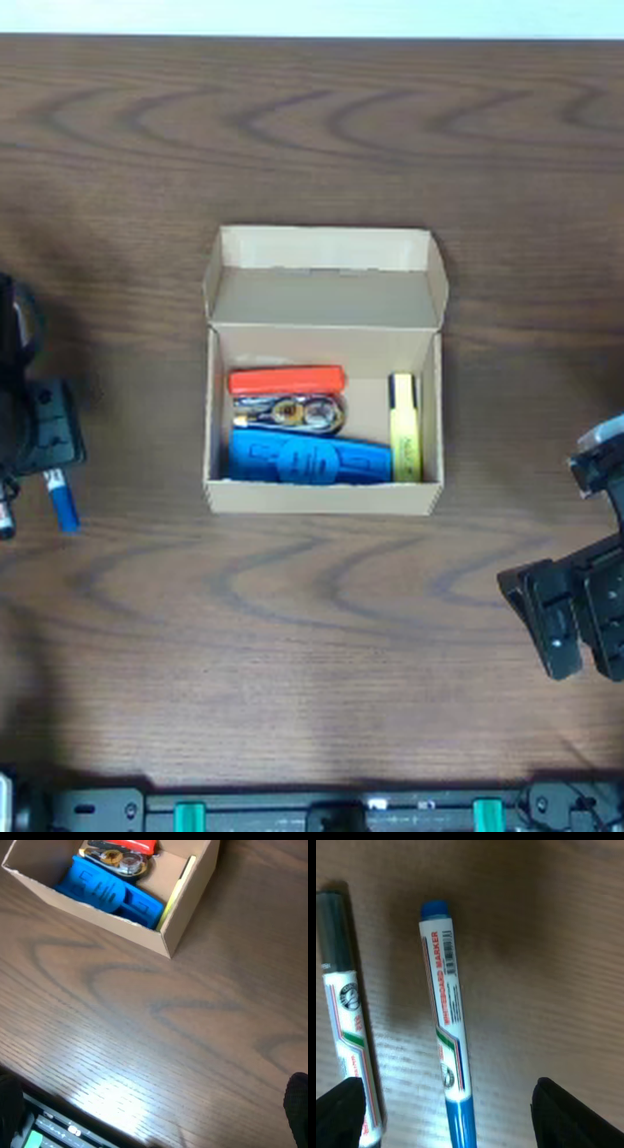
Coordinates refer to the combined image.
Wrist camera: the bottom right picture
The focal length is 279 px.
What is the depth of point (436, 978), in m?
0.132
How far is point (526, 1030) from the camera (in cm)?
15.4
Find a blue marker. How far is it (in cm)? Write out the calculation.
Position in the image: (446, 1011)
Edges: (435, 1026), (464, 1022)
Span in the image = sqrt((464 - 435)^2 + (1026 - 1022)^2) = 29 px
Actual span ≈ 1.5 cm
Depth = focal length * actual span / span in the image = 279 * 1.5 / 29 = 14.4 cm
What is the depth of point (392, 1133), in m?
0.163
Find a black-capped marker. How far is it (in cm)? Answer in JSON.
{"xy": [345, 1019], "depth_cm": 13.5}
